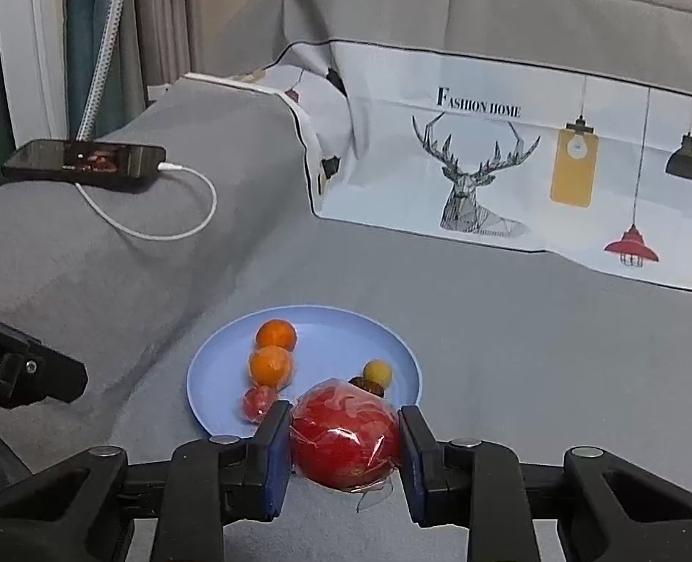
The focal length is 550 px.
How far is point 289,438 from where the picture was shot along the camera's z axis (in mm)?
124

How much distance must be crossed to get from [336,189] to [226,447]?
0.720m

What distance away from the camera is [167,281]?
1.596ft

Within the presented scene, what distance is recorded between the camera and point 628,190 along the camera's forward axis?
27.79 inches

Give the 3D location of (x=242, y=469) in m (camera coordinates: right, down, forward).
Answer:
(-0.020, 0.036, 0.099)

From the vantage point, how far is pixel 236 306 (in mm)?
576

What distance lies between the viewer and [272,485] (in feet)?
0.321

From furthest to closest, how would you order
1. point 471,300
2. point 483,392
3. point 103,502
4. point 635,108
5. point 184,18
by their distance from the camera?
point 184,18, point 635,108, point 471,300, point 483,392, point 103,502

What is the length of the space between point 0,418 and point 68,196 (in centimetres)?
20.9

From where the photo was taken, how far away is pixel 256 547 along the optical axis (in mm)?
348

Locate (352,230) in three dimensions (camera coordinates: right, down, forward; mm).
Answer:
(9, -68, 733)

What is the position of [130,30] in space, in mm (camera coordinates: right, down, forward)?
(-419, -487, 931)

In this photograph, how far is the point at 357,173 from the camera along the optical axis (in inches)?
31.90

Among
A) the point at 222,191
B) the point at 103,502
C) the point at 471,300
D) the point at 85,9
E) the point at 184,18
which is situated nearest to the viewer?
the point at 103,502

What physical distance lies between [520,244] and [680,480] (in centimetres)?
39.2

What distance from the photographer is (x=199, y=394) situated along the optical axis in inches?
17.47

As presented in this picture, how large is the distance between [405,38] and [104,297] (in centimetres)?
59.2

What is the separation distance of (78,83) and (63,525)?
114.2 cm

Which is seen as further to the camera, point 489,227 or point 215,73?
point 215,73

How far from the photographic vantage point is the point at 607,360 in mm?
509

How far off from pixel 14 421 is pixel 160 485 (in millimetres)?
329

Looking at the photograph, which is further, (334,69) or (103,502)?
(334,69)

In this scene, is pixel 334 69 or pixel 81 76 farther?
pixel 81 76
